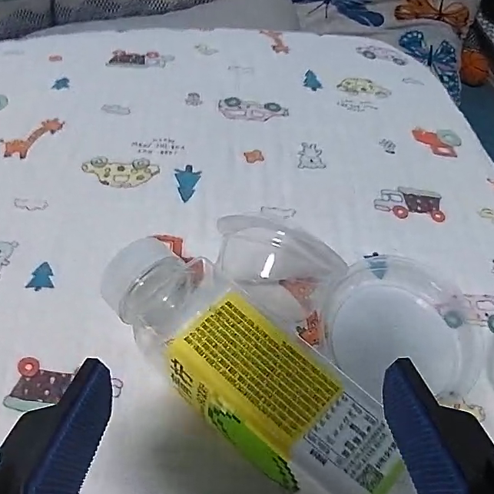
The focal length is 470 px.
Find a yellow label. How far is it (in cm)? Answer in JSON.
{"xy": [234, 358], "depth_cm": 17.5}
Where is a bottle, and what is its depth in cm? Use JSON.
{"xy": [293, 413], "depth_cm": 16.4}
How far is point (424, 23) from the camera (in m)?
0.936
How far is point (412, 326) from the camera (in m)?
0.255
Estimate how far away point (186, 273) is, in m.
0.206
